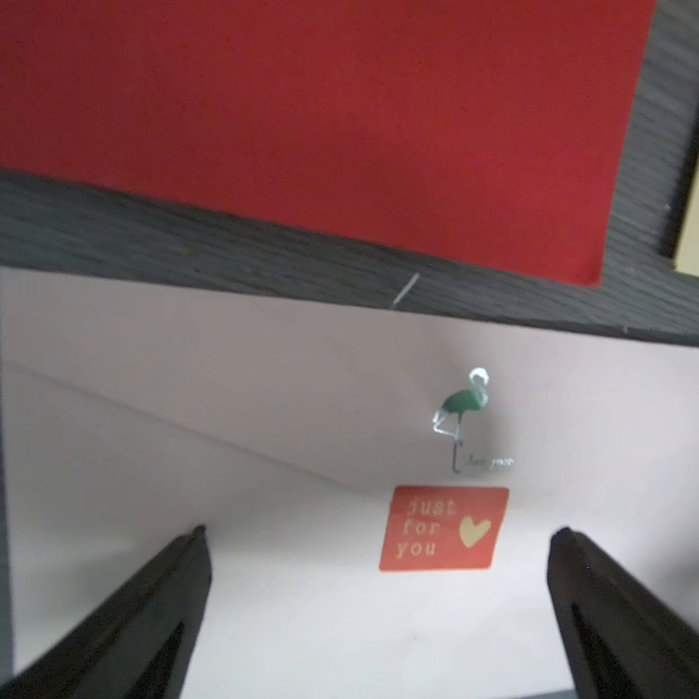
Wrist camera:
1. sideways move needed to align with the pale pink paper envelope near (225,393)?
1. 0.031m left
2. 0.031m right
1
2. what's the forward distance to the pale pink paper envelope from the fingertips along the gripper's pointing direction
0.009m
3. Gripper vs the pale pink paper envelope in the camera picture: move up or move down to point straight at it?
1. down
2. up
2
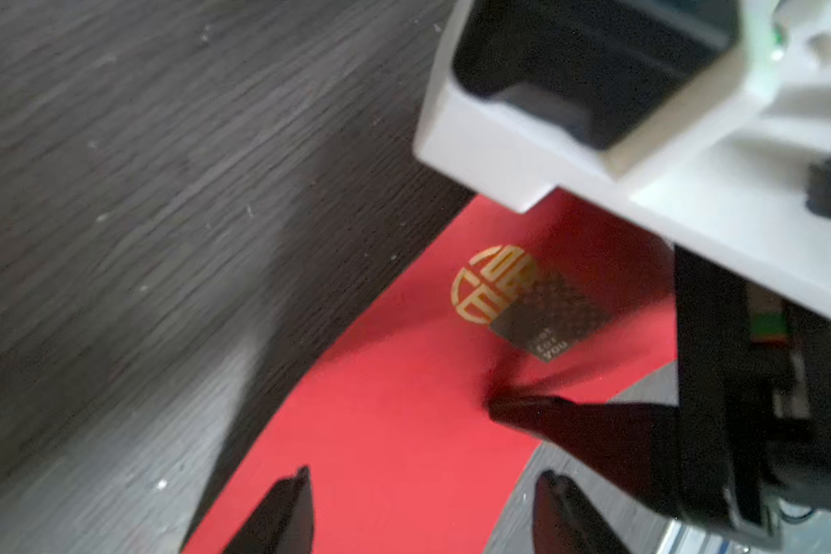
4. sideways move needed to align with the red envelope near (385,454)?
0.009m left
5. what's the forward distance to the red envelope from the fingertips along the gripper's pointing direction
1. 0.076m
2. 0.124m
3. 0.201m
4. 0.047m
4
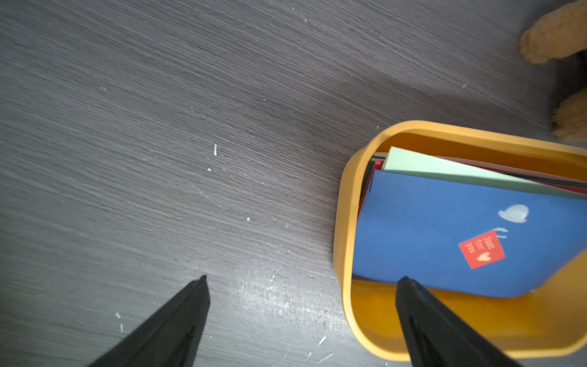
6. sideways move needed to align with the navy envelope near (429,242)?
1. 0.105m right
2. 0.105m left
1
7. what's the forward distance to the navy envelope near (429,242) from the fingertips along the gripper's pointing direction
1. 0.180m
2. 0.063m
3. 0.037m
4. 0.106m
2
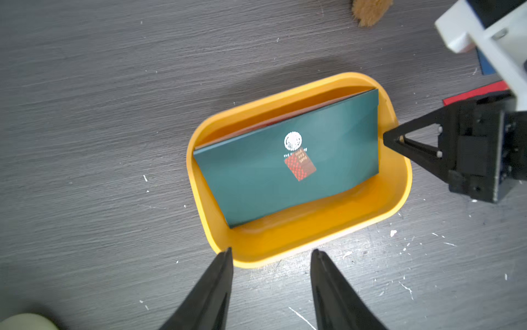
8. sideways move needed to align with the dark green paper envelope near (256,183)?
0.012m left
9. what's the forward distance to the shallow yellow plastic tub near (299,237) from the fingertips along the gripper's pointing direction
1. 0.094m
2. 0.194m
3. 0.403m
1
